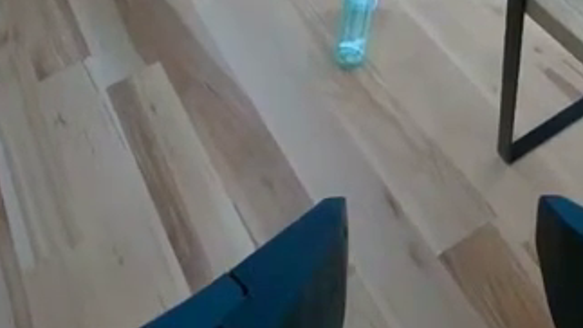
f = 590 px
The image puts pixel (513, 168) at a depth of 34.8 cm.
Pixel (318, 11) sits 45.3 cm from the camera.
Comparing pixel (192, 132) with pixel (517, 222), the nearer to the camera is pixel (517, 222).
